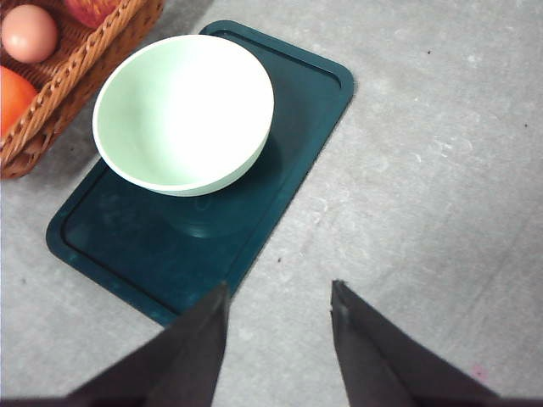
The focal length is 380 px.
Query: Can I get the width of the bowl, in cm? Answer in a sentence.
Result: The breadth of the bowl is about 13.1 cm.
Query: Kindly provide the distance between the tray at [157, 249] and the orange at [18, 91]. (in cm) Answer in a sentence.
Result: Between the tray at [157, 249] and the orange at [18, 91], the distance is 17.1 cm.
